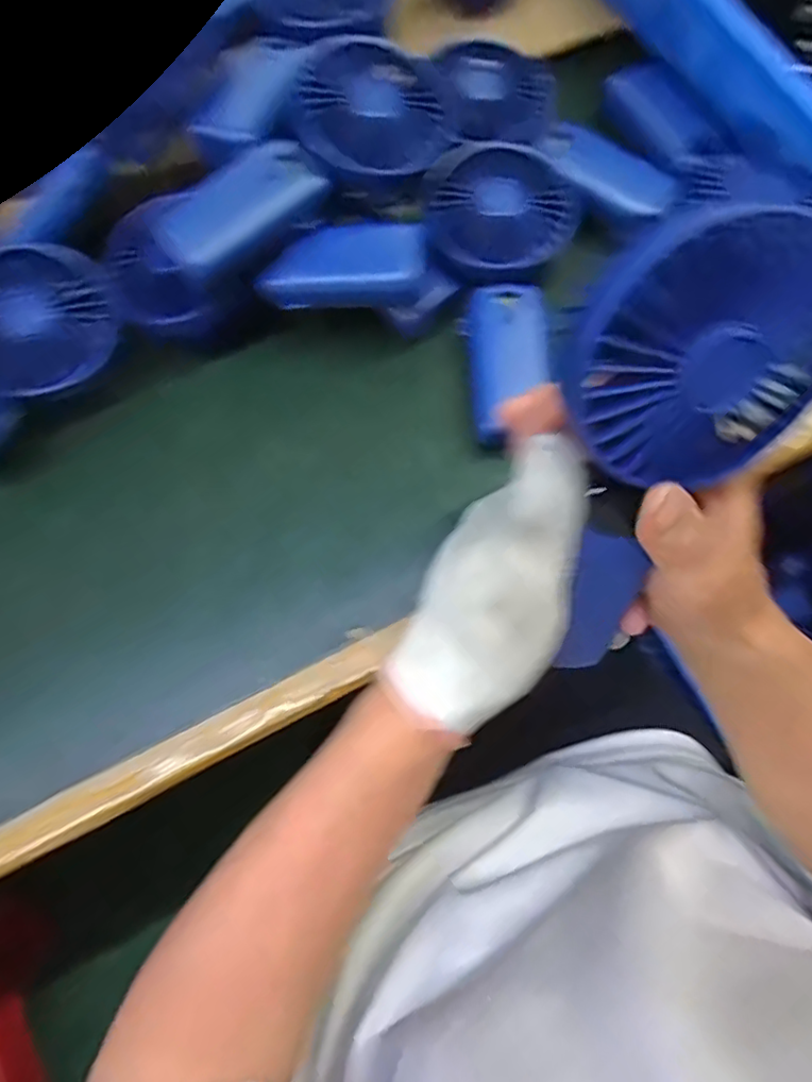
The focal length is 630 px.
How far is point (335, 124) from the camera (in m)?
0.341
